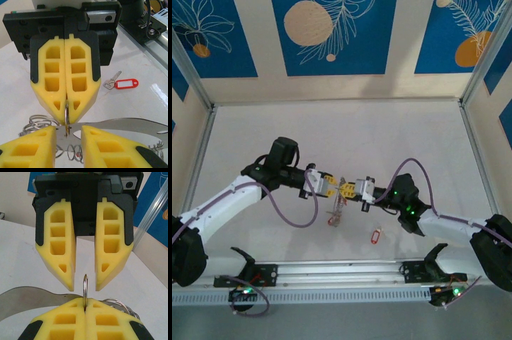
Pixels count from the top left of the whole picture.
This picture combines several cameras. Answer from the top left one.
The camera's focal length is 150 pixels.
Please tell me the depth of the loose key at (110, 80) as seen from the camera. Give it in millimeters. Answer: 330
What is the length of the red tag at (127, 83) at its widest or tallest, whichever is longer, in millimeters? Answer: 47
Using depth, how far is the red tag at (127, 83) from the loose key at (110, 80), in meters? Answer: 0.036
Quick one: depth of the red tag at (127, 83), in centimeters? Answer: 31.0
